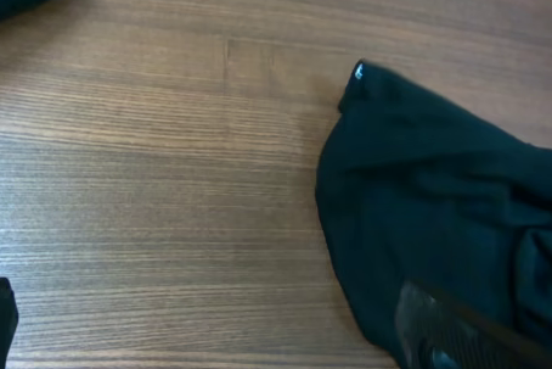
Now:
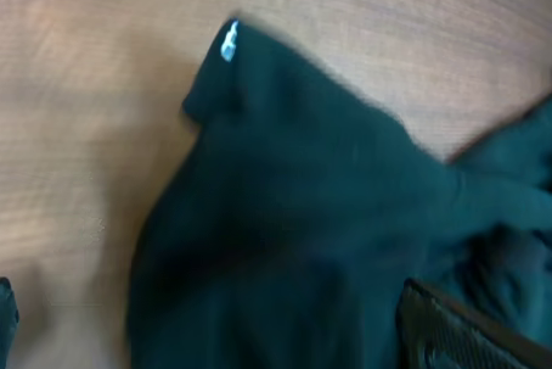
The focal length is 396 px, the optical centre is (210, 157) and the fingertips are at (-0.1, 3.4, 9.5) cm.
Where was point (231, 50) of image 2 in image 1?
[360, 75]
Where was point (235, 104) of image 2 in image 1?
[364, 97]
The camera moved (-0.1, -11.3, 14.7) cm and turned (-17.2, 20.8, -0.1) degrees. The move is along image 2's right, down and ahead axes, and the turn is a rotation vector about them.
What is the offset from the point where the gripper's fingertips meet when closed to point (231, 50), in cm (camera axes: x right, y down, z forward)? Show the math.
Same point in image 1: (360, 75)
Lens distortion: small
With the camera's turn undone = (360, 75) rotated by (17.2, -20.8, 0.1) degrees = (217, -51)
Parallax in y = -51 - 50 = -101 px
Pixels from centre = -51 - 157 = -208 px
Depth = (focal length * move down - pixels from centre * move ahead) / parallax = (396 * (-11.3) - (-208) * 14.7) / (-101) = (-4474.8 - (-3057.6)) / (-101) = -1417.2 / (-101) = 14.0 cm
Right of the camera = (x - centre x) * depth / focal length = (231 - 210) * 14.0 / 396 = 0.7 cm
Down from the camera = (y - centre y) * depth / focal length = (50 - 157) * 14.0 / 396 = -3.8 cm
From the fingertips = (right, down, depth) - fingertips = (0.7, -3.8, 14.0) - (-0.1, 3.4, 9.5) = (0.8, -7.2, 4.5) cm
If I closed now, would that point be between the fingertips? no
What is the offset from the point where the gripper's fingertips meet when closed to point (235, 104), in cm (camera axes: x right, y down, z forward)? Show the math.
Same point in image 1: (364, 97)
Lens distortion: small
With the camera's turn undone = (364, 97) rotated by (17.2, -20.8, 0.1) degrees = (219, -26)
Parallax in y = -26 - 104 = -130 px
Pixels from centre = -26 - 157 = -183 px
Depth = (focal length * move down - pixels from centre * move ahead) / parallax = (396 * (-11.3) - (-183) * 14.7) / (-130) = (-4474.8 - (-2690.1)) / (-130) = -1784.7 / (-130) = 13.7 cm
Right of the camera = (x - centre x) * depth / focal length = (235 - 210) * 13.7 / 396 = 0.9 cm
Down from the camera = (y - centre y) * depth / focal length = (104 - 157) * 13.7 / 396 = -1.8 cm
From the fingertips = (right, down, depth) - fingertips = (0.9, -1.8, 13.7) - (-0.1, 3.4, 9.5) = (1.0, -5.2, 4.2) cm
If I closed now, would that point be between the fingertips? no
